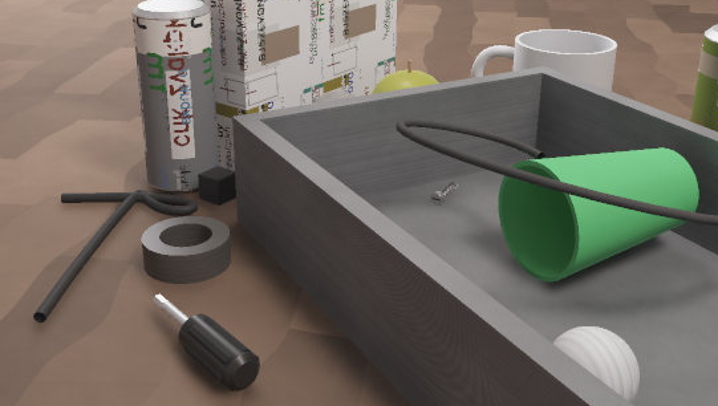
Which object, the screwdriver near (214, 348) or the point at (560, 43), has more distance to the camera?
the point at (560, 43)

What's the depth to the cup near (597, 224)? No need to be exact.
490 millimeters

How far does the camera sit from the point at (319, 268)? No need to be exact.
490 millimeters

